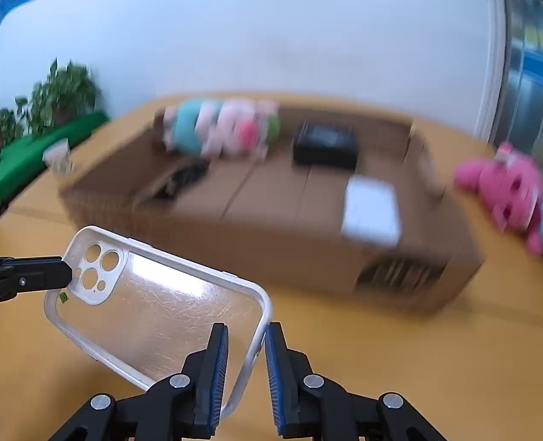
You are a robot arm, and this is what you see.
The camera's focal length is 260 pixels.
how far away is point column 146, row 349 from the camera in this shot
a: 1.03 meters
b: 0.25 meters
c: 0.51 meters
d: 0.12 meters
d

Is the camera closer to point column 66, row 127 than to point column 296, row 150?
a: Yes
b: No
b

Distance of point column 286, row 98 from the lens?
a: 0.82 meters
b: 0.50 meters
a

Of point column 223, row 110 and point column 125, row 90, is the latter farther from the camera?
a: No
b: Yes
b

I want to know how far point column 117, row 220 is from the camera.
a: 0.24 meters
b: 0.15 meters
a

